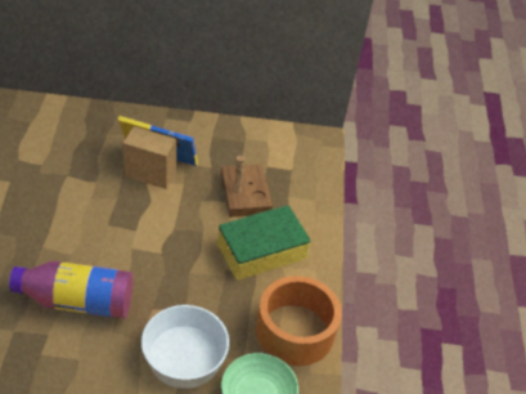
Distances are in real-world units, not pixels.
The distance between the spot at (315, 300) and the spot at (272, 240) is 0.094 meters.
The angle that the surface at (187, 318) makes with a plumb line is 12°.
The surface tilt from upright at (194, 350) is 90°.
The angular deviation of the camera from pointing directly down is 44°.
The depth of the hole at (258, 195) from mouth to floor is 0.004 meters.
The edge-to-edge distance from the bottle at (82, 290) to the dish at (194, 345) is 0.032 meters.
